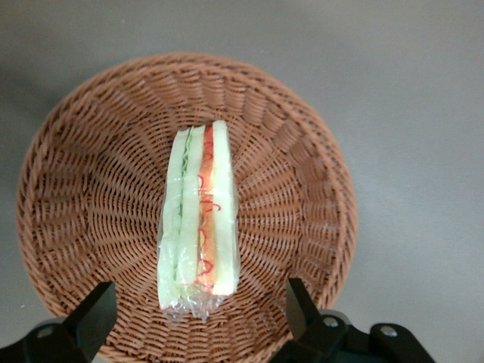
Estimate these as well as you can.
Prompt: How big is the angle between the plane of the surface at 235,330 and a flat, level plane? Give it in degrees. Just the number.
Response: 65

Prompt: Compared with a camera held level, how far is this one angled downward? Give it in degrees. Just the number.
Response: 82

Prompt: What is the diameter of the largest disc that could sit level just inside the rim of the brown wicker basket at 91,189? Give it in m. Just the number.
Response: 0.263

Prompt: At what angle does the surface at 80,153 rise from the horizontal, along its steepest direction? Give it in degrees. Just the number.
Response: 56

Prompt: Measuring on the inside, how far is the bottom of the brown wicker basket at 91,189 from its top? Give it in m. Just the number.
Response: 0.045

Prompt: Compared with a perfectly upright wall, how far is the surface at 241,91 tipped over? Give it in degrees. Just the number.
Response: 33

